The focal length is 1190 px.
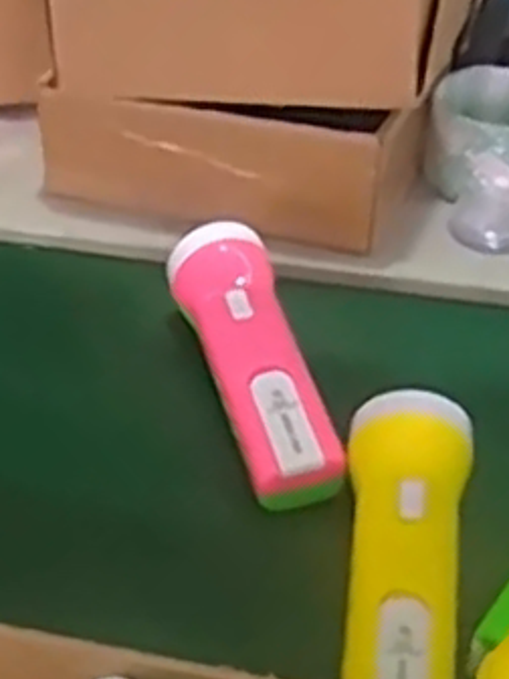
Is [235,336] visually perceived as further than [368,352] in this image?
No

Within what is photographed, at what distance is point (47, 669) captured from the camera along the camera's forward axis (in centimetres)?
42.5

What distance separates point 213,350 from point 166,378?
4.0 cm

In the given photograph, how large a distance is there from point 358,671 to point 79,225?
368 millimetres

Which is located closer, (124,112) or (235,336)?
(235,336)

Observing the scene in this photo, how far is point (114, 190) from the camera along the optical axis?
0.715 meters

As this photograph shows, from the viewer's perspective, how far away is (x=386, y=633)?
447 mm

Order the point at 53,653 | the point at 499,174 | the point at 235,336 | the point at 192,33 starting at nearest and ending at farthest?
the point at 53,653
the point at 235,336
the point at 192,33
the point at 499,174

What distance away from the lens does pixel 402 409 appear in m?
0.516

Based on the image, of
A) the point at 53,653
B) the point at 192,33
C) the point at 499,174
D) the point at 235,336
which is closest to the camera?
the point at 53,653

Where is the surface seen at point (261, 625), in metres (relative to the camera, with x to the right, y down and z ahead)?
(0.003, 0.127, 0.523)

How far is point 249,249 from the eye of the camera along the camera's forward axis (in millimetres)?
614

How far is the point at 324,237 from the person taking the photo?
2.209ft

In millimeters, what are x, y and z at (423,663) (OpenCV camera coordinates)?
(63, 121, 441)

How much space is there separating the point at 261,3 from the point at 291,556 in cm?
27.9

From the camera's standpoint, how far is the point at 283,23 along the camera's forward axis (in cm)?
62.1

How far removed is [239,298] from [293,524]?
118mm

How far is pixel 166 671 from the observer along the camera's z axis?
1.337 feet

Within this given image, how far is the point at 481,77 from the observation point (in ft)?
2.455

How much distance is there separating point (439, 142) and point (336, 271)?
0.107m

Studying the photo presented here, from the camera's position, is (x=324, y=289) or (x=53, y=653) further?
(x=324, y=289)

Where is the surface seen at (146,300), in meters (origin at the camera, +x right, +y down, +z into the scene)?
(-0.059, -0.021, 0.650)

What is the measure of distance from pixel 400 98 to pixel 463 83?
0.437ft
